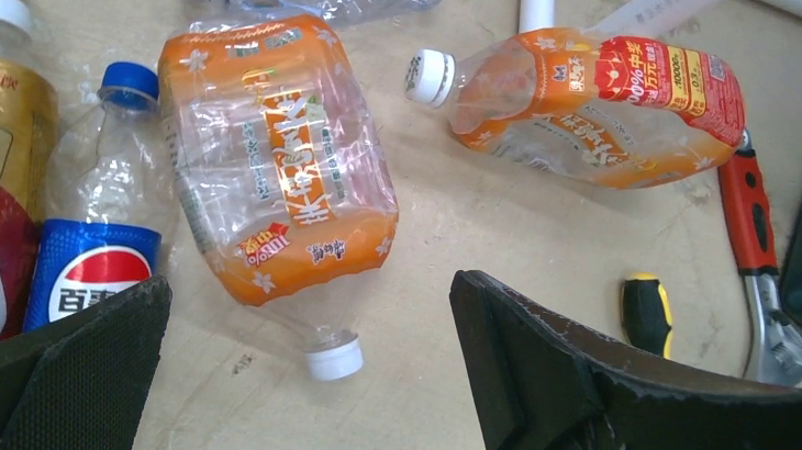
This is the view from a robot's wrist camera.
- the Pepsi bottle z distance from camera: 241 mm
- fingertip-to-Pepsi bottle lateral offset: 112 mm left
